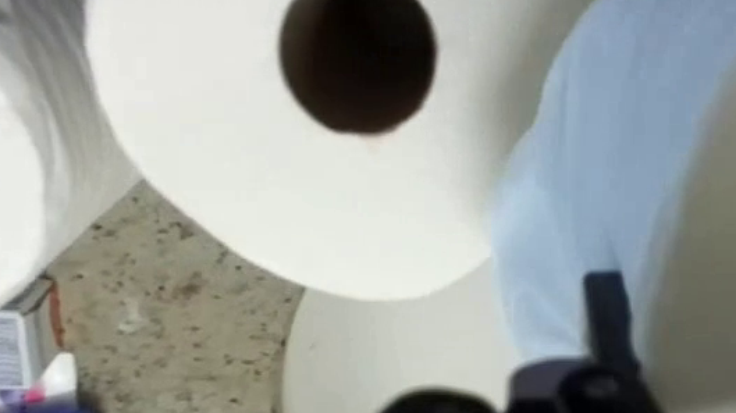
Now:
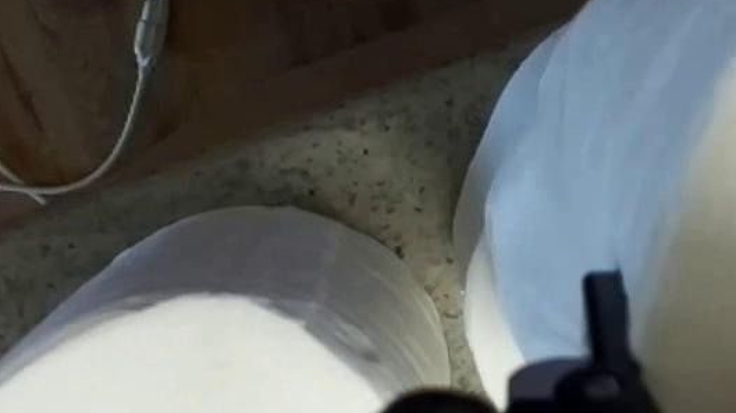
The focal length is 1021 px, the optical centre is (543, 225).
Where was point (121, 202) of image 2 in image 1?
out of view
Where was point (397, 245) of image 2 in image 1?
out of view
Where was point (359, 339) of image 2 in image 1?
out of view
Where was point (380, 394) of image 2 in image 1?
out of view
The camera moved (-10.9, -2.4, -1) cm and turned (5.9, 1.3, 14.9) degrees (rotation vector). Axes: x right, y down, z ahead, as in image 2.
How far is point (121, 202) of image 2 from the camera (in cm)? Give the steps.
Same point in image 1: out of view, so can't triangulate
Depth ≈ 36.3 cm
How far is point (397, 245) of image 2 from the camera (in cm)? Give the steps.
Same point in image 1: out of view, so can't triangulate
Depth ≈ 37.8 cm
